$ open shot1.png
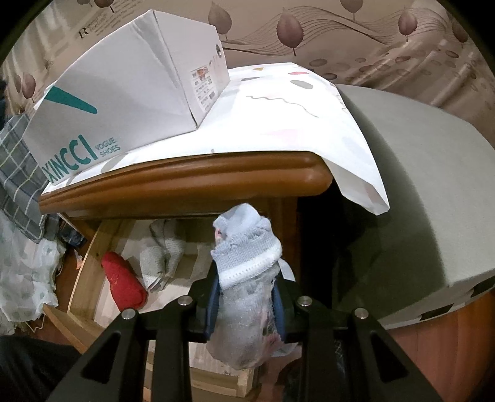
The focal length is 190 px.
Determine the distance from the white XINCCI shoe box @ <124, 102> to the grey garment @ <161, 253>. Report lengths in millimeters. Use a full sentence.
The 3D distance between the white XINCCI shoe box @ <124, 102> and the grey garment @ <161, 253> comes to 247 mm.
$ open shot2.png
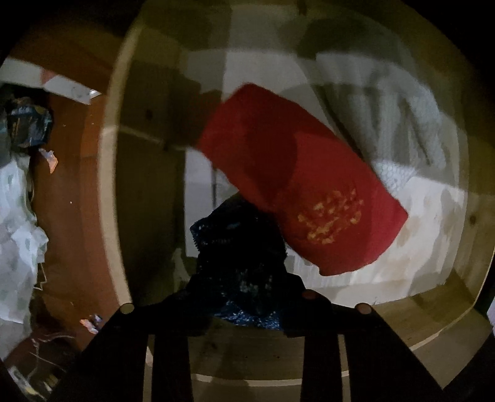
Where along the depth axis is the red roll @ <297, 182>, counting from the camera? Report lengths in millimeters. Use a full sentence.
Seen from the camera, the red roll @ <297, 182> lies at a depth of 75 mm.
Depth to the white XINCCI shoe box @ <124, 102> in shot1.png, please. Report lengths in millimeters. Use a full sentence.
The depth at the white XINCCI shoe box @ <124, 102> in shot1.png is 113 mm.
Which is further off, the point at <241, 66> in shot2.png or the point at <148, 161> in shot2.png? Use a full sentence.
Depth comparison of the point at <241, 66> in shot2.png and the point at <148, 161> in shot2.png: the farther is the point at <241, 66> in shot2.png.
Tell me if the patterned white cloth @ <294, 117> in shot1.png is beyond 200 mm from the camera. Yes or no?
no
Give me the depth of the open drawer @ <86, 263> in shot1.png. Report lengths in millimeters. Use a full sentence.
Looking through the camera, the open drawer @ <86, 263> in shot1.png is about 286 mm away.
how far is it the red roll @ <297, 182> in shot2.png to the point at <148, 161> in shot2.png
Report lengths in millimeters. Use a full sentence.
From the red roll @ <297, 182> in shot2.png to the point at <148, 161> in shot2.png it is 71 mm.
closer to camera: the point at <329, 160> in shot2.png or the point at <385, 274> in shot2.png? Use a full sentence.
From the camera's viewpoint, the closer of the point at <329, 160> in shot2.png and the point at <385, 274> in shot2.png is the point at <329, 160> in shot2.png.
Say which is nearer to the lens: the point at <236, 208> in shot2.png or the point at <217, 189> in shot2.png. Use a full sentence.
Of the two, the point at <236, 208> in shot2.png and the point at <217, 189> in shot2.png, the one nearest the camera is the point at <236, 208> in shot2.png.
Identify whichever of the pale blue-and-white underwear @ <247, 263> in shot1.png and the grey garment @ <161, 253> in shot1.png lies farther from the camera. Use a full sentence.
From the camera's viewpoint, the farther of the pale blue-and-white underwear @ <247, 263> in shot1.png and the grey garment @ <161, 253> in shot1.png is the grey garment.
